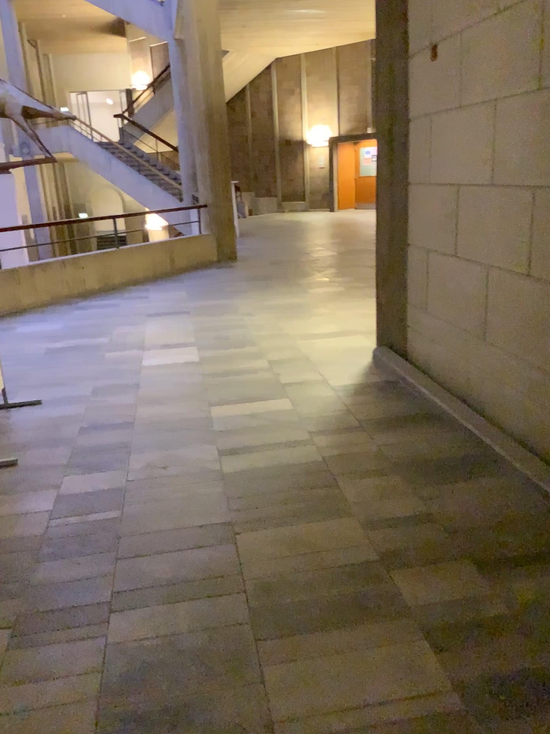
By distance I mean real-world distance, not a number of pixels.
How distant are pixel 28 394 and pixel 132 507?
185cm

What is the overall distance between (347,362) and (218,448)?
1.52 metres

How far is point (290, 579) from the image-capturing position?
7.25 ft

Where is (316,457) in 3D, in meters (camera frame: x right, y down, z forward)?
(0.21, 0.44, 3.13)

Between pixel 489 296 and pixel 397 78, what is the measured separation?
5.74 ft

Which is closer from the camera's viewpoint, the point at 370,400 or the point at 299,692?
the point at 299,692

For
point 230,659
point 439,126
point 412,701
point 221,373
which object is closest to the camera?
point 412,701

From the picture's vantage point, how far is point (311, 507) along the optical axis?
2.67 m

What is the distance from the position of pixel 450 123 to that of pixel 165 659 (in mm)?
3082

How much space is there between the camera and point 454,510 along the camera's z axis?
8.42 feet

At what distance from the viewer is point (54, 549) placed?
8.04 ft

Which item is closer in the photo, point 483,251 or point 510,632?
point 510,632

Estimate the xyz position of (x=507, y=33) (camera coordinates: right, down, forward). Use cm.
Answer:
(107, -153, 291)

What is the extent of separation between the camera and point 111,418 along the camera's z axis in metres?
3.76

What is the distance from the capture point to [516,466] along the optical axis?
2858 millimetres

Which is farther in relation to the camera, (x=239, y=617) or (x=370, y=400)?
(x=370, y=400)

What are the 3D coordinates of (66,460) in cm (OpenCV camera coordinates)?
(-106, 48, 323)

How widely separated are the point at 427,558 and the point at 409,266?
8.32 feet

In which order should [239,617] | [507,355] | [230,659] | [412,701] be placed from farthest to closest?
[507,355]
[239,617]
[230,659]
[412,701]

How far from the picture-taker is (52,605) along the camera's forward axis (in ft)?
6.98

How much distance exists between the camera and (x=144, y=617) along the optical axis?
2.05m

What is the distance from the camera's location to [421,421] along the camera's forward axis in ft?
11.3

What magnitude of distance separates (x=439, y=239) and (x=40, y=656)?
121 inches
